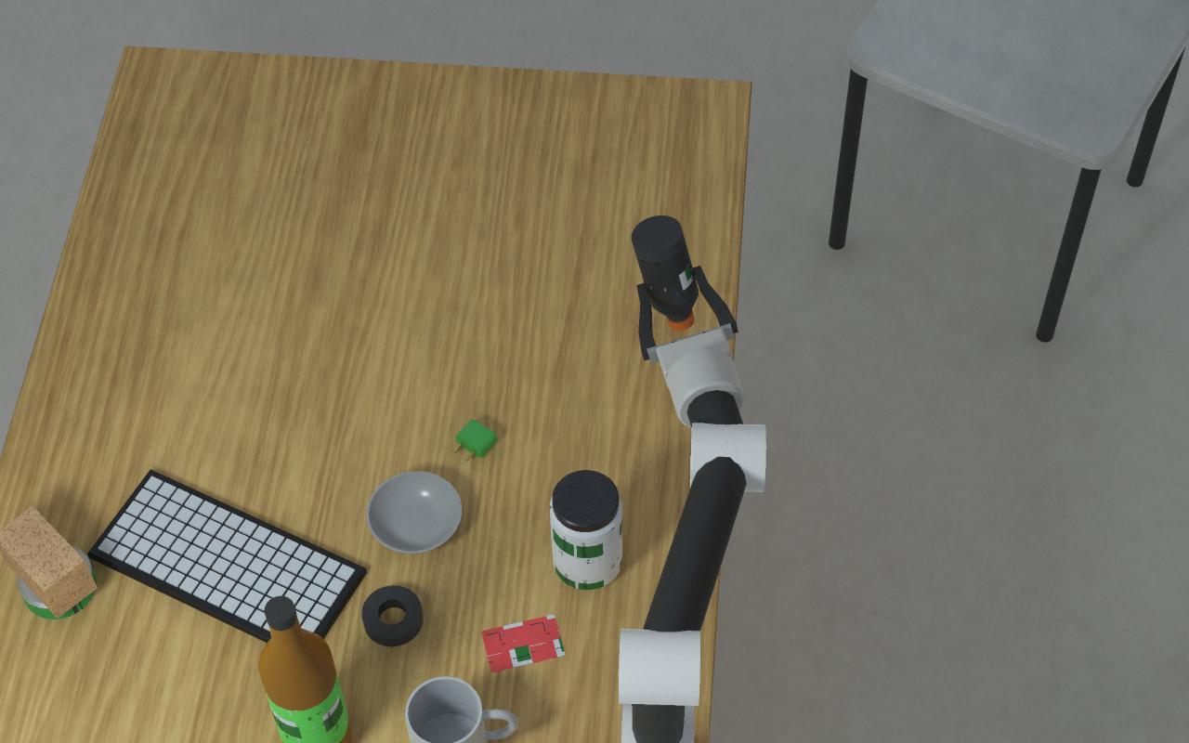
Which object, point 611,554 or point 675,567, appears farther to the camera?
point 611,554

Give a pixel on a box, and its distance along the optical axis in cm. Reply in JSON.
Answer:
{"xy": [45, 562], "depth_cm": 228.9}

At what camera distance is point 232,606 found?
234.9 centimetres

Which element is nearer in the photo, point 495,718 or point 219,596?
point 495,718

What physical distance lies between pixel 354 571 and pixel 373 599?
0.05 m

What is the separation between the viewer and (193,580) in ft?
7.77

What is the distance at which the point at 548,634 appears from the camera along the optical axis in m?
2.34

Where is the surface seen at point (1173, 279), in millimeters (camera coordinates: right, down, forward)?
(964, -154, 3424)

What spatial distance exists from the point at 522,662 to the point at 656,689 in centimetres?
46.7

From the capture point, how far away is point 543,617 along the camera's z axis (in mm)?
2353

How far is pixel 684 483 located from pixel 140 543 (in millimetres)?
642

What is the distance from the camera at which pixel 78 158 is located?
11.847ft

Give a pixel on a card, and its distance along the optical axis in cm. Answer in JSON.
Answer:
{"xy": [523, 643], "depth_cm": 233.5}

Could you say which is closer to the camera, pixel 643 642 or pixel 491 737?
pixel 643 642

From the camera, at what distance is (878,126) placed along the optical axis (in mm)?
3625

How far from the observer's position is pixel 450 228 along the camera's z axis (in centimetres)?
268.1

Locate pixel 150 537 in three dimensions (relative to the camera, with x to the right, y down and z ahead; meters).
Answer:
(-0.519, 0.194, 2.403)

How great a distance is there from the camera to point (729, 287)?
2.62 m

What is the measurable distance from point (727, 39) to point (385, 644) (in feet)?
5.76
